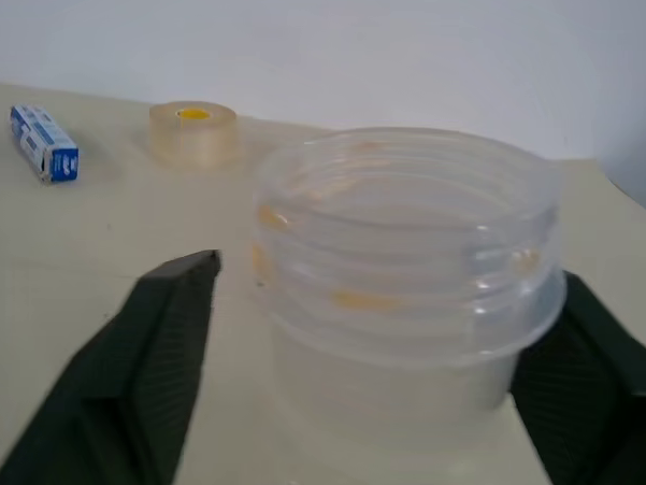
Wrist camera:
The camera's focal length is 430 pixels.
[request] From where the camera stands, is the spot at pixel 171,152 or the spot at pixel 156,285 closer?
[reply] the spot at pixel 156,285
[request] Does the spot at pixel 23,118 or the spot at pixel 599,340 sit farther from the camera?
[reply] The spot at pixel 23,118 sits farther back.
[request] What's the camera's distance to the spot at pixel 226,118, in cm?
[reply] I'd estimate 49.9 centimeters.
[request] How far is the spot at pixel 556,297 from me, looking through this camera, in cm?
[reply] About 7.5 centimeters.
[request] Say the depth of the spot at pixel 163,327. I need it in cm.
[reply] Roughly 6.6 centimeters from the viewpoint.
